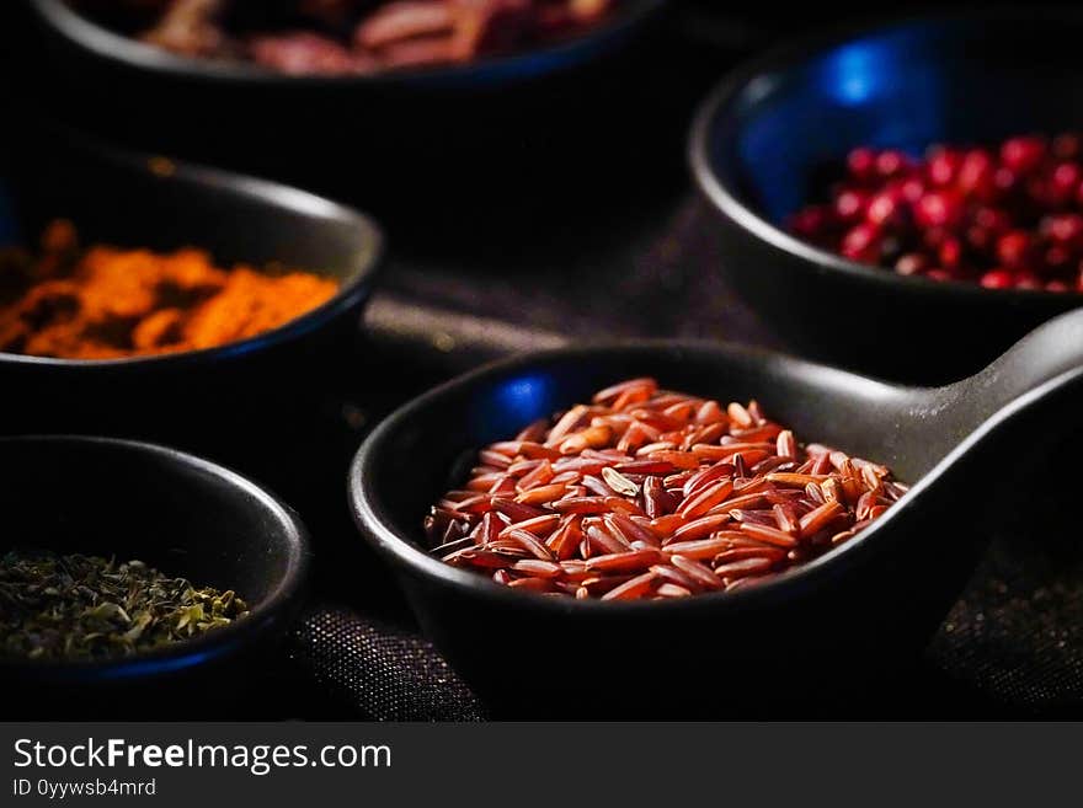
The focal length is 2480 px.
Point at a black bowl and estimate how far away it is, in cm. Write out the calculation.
Pixel: (699, 633)
Edge pixels: (364, 535), (975, 560)
Size in pixels = √((975 − 364)² + (560 − 535)²) = 612 px
True size ≈ 6.1 cm
Distance from the camera = focal length × true size ÷ size in pixels = 2480 × 6.1 ÷ 612 = 24.7 cm
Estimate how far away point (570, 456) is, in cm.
27.2
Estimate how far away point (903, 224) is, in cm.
32.5
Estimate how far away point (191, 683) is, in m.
0.237
